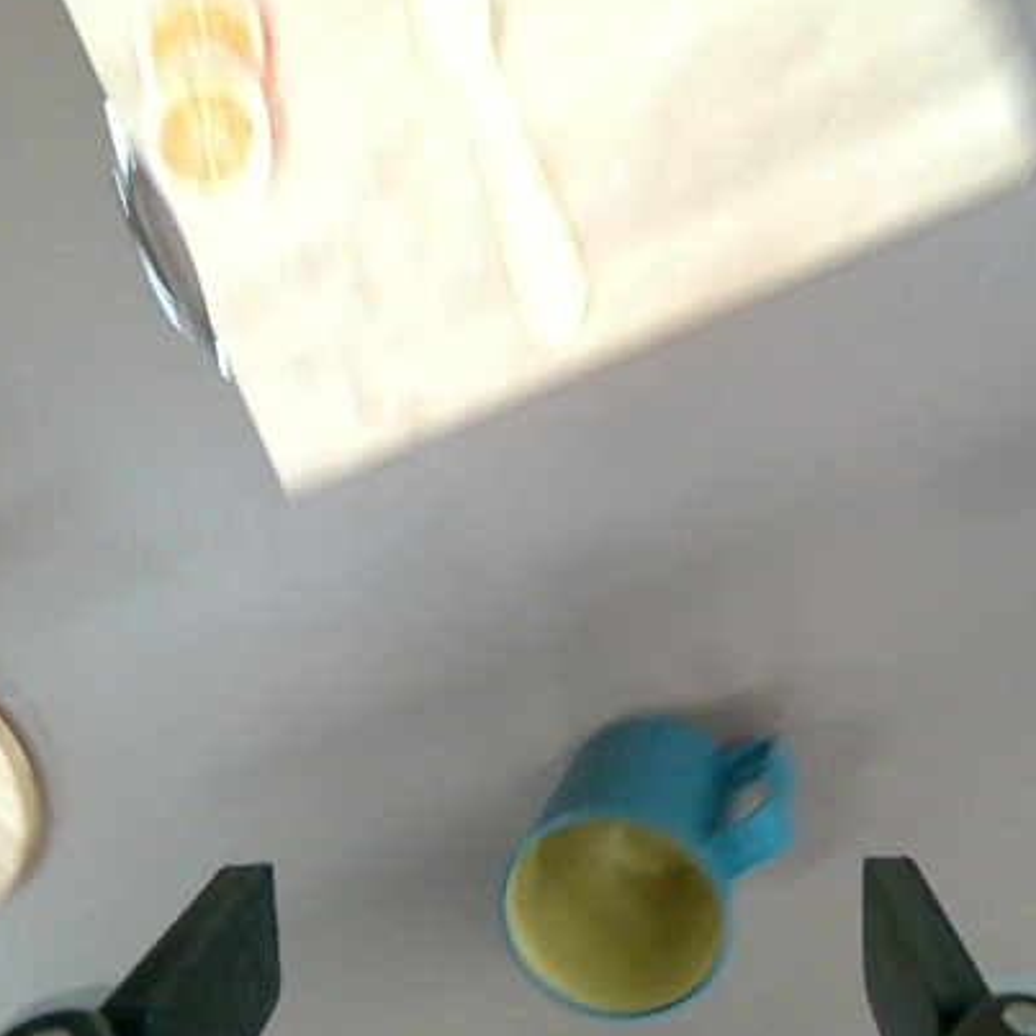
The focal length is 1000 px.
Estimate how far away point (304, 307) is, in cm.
40.0
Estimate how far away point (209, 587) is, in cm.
44.6
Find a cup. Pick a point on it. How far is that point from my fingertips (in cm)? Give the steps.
Where the fingertips would meet: at (570, 875), depth ≈ 16.4 cm
Cup: at (620, 875), depth ≈ 40.6 cm
Ahead = object depth - fingertip depth = 40.6 - 16.4 = 24.2 cm
Right of the fingertips ≈ 0.5 cm
Down from the fingertips ≈ 8.8 cm
Distance = sqrt(ahead^2 + right^2 + down^2) = sqrt(24.2^2 + 0.5^2 + 8.8^2) = 25.8 cm
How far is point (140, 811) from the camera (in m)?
0.476
